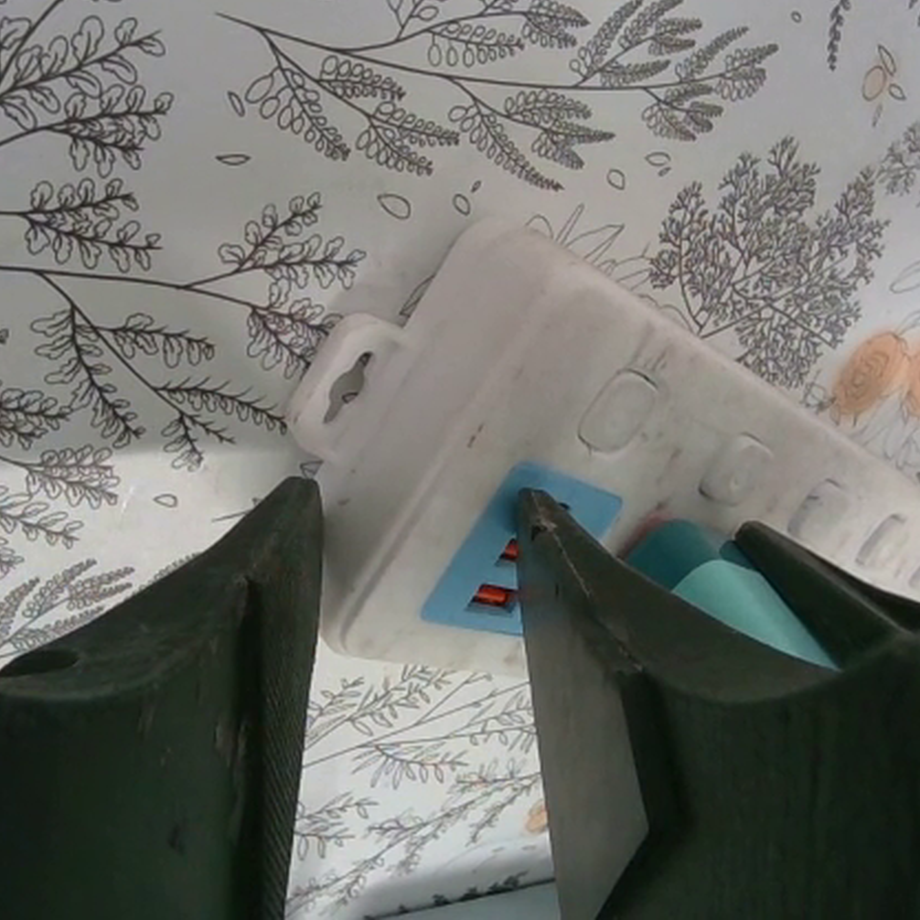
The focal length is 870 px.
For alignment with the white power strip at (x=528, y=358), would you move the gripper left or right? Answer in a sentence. Relative to the gripper, the white power strip at (x=528, y=358) is on the right.
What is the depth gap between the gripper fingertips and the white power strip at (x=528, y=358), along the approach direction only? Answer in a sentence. The along-axis distance from the fingertips to the white power strip at (x=528, y=358) works out to 1.1 cm.
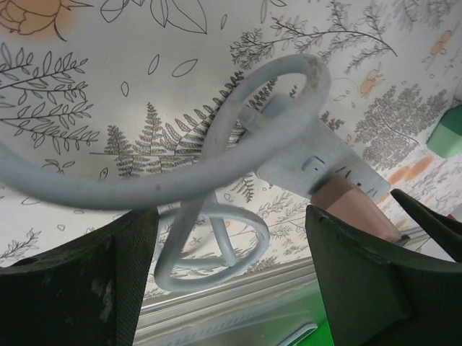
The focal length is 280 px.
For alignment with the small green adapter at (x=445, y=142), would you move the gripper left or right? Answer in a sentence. Relative to the gripper, the small green adapter at (x=445, y=142) is on the right.
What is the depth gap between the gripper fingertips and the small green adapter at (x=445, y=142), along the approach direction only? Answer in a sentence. The along-axis distance from the fingertips to the small green adapter at (x=445, y=142) works out to 12.4 cm.
